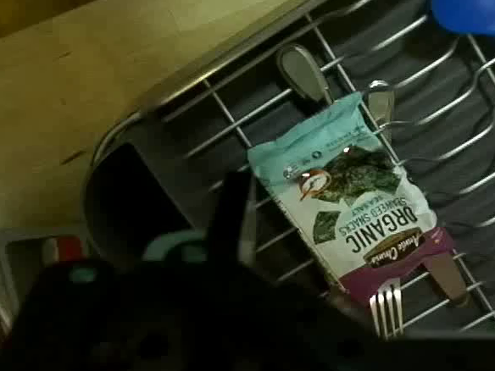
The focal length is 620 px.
In reality, the snack packet @ [347, 196] is 8.0 centimeters wide.
In real life, the snack packet @ [347, 196] is about 13.0 centimeters long.
The distance from the camera to the snack packet @ [347, 196] comes out to 41.6 centimeters.
